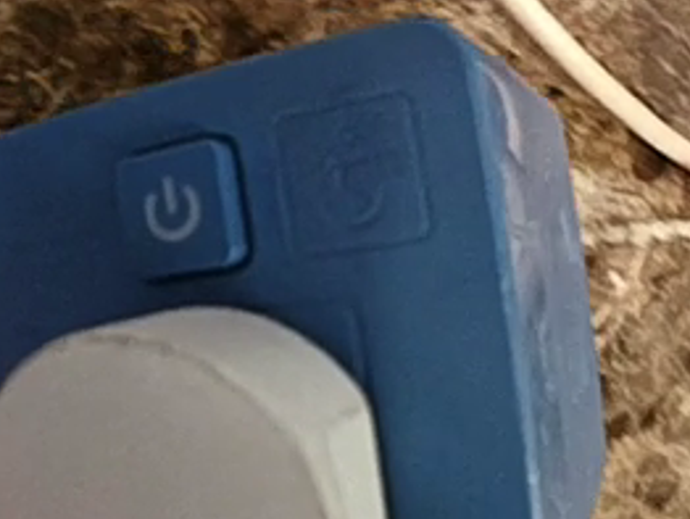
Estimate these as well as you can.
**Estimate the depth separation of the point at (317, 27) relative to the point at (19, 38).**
Approximately 3.5 cm.

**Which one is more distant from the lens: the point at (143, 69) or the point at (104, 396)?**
The point at (143, 69).

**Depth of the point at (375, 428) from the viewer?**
Approximately 8.2 cm.

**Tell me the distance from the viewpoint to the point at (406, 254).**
Approximately 8.1 cm.

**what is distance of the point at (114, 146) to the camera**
Approximately 8.9 cm.

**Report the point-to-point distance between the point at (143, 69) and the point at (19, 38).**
Approximately 2.3 cm.

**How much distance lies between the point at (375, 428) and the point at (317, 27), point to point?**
Approximately 11.5 cm.

